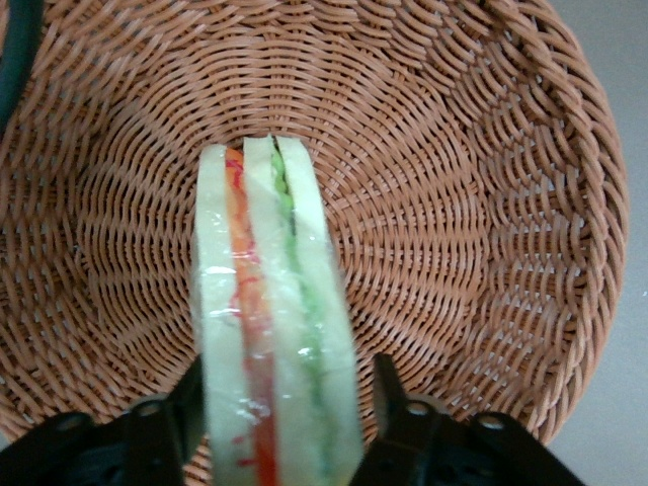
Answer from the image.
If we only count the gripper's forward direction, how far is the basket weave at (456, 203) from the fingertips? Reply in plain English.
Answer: Roughly 43 mm.
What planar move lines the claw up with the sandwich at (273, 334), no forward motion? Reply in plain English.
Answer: 4 mm to the left and 33 mm up, roughly.
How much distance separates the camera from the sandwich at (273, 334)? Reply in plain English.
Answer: Maybe 120 mm.
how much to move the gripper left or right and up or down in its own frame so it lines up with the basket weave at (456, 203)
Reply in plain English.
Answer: To center the basket weave at (456, 203) on the tool axis, the gripper moves 77 mm to the right and 69 mm up.
